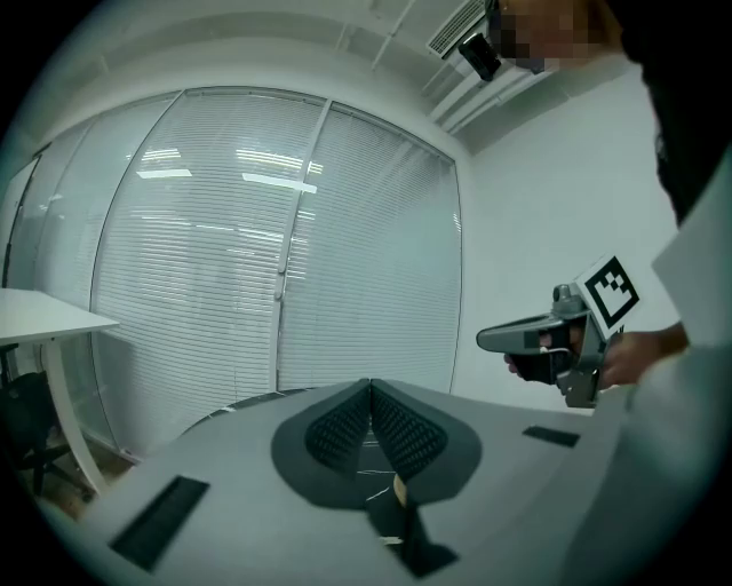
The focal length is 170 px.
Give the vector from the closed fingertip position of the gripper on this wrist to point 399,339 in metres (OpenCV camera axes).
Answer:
(0.169, 0.194, 0.777)

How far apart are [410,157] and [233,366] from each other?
1.570 meters

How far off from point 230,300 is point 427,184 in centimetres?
130.9

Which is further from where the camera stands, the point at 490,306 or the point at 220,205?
the point at 490,306

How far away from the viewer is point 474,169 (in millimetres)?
1186

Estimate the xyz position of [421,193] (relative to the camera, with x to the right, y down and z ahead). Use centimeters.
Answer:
(35.8, -64.1, 100.2)

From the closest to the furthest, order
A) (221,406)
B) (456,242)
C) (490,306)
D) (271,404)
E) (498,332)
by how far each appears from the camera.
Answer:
1. (271,404)
2. (498,332)
3. (221,406)
4. (490,306)
5. (456,242)

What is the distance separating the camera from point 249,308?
0.625 metres

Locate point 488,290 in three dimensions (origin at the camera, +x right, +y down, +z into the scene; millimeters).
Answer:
(791, -17, 978)

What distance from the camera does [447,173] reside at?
1.131 m

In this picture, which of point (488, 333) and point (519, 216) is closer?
point (488, 333)

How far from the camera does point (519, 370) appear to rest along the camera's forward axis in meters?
0.162

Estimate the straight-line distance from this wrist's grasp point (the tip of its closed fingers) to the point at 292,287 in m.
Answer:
0.678

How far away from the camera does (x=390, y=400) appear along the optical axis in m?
0.084

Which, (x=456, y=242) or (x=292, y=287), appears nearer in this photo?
(x=292, y=287)

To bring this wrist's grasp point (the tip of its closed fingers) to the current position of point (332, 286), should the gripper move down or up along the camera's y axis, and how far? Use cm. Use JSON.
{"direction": "up", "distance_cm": 8.1}

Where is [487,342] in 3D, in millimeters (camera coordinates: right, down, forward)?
(140, 58, 172)

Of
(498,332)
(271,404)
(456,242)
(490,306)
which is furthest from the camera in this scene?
(456,242)

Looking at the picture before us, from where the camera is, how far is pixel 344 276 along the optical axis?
793mm

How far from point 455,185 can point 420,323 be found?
1112 millimetres

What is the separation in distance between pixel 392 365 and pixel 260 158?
1264 millimetres

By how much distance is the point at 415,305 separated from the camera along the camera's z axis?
0.934 m

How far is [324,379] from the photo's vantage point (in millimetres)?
731

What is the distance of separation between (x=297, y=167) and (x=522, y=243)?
133.2 cm

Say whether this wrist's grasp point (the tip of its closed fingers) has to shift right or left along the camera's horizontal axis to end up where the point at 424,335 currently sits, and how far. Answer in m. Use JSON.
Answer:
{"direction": "right", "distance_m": 0.330}

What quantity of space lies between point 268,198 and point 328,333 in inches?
26.64

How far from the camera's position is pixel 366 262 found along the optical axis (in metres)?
0.837
